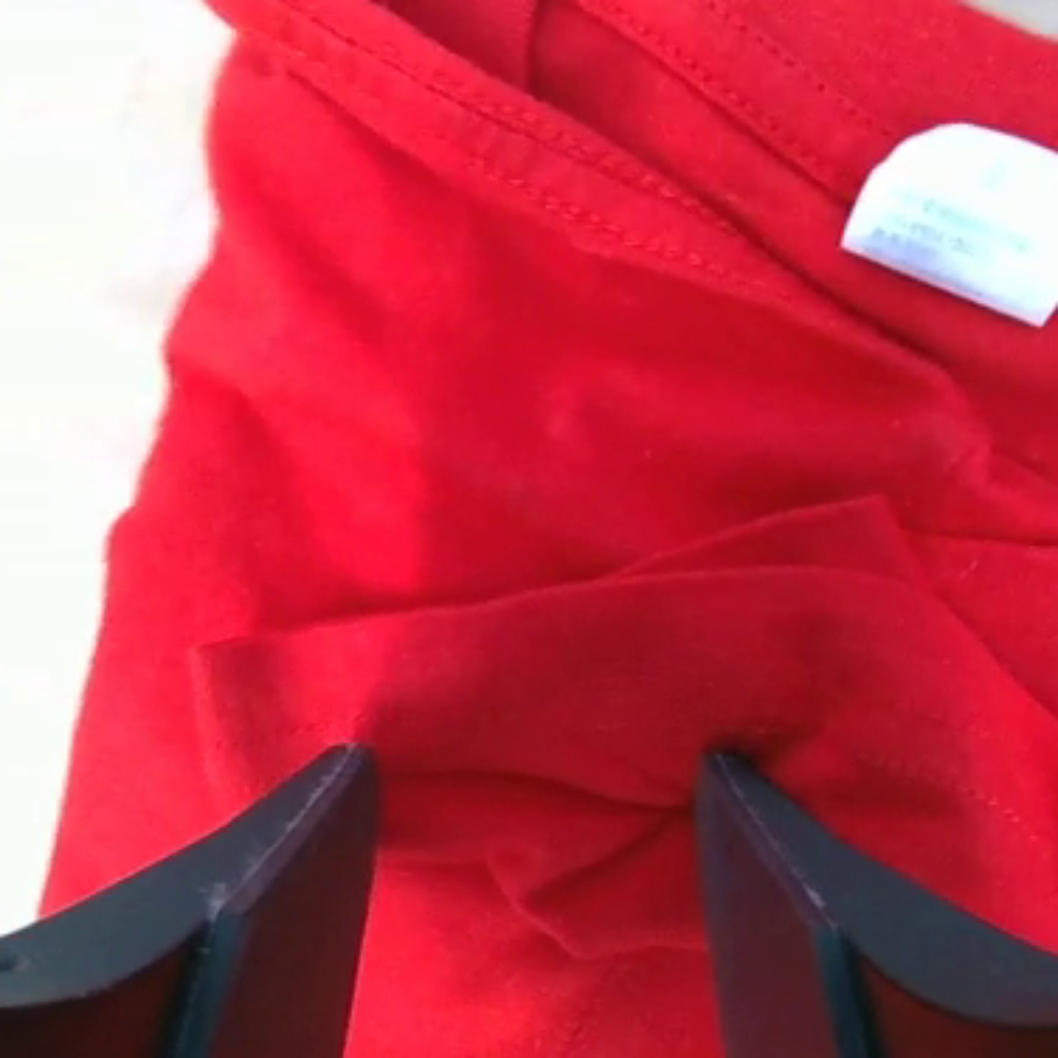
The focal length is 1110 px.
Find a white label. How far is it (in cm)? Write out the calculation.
Location: (974, 212)
Edge pixels: (948, 288), (1009, 137)
Size in pixels = √((1009 − 948)² + (288 − 137)²) = 163 px
Physical size ≈ 1.8 cm
Depth = focal length × physical size / size in pixels = 1110 × 1.8 / 163 = 12.3 cm
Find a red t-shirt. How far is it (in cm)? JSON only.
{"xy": [566, 479], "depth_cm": 14.2}
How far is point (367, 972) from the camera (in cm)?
15.5
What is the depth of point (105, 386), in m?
0.175
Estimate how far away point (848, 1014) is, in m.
0.074
